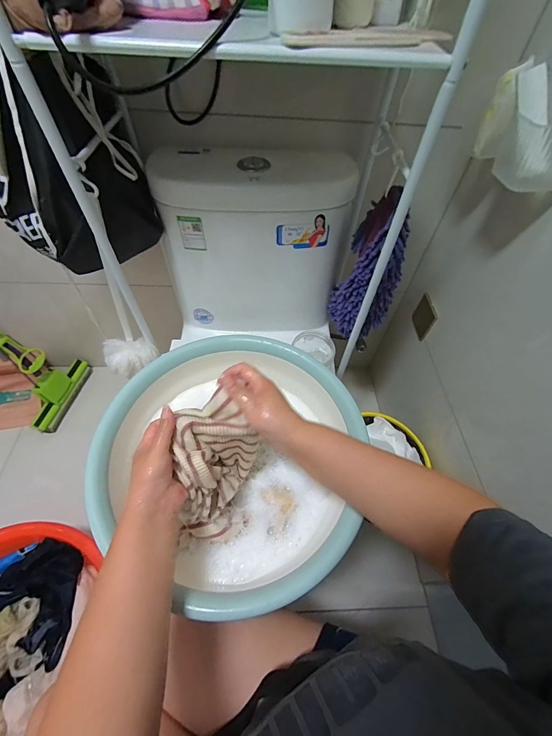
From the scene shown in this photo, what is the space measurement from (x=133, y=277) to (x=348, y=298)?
2.009 ft

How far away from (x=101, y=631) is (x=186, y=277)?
61.1cm

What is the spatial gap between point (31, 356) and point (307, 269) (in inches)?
34.71

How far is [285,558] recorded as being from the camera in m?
0.435

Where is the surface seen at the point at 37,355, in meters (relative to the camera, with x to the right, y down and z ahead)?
(-0.737, -0.040, 0.985)

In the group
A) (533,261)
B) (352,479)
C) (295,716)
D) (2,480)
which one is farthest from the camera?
(2,480)

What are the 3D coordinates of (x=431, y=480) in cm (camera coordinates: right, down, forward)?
(15.7, 11.4, 32.3)

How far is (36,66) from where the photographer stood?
40.0cm

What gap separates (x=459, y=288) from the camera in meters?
0.717

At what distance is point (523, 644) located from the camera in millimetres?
212

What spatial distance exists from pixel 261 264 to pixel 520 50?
1.832 ft

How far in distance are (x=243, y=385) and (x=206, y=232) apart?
15.28 inches

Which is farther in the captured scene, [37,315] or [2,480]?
[37,315]

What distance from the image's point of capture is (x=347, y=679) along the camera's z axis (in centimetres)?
24.4

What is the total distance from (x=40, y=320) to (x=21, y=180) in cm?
84.3

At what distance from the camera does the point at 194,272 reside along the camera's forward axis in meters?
0.700

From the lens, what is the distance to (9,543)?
740 mm

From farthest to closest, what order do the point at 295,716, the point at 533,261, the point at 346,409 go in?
1. the point at 533,261
2. the point at 346,409
3. the point at 295,716

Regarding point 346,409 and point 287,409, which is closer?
point 287,409

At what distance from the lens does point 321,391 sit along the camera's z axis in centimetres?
51.0

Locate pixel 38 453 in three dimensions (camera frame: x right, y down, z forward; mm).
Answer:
(-771, 277, 1034)

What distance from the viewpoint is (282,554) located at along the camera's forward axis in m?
0.437
